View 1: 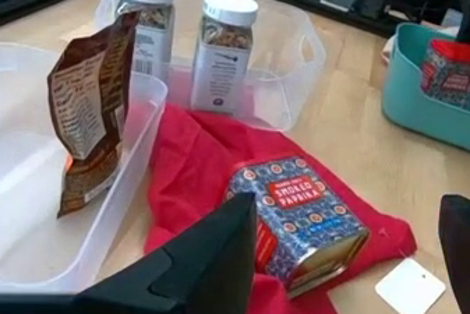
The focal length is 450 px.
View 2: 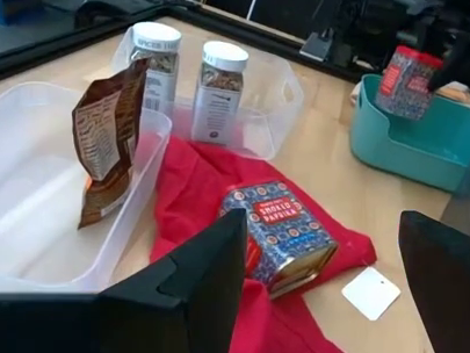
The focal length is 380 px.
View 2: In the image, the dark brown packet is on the left.
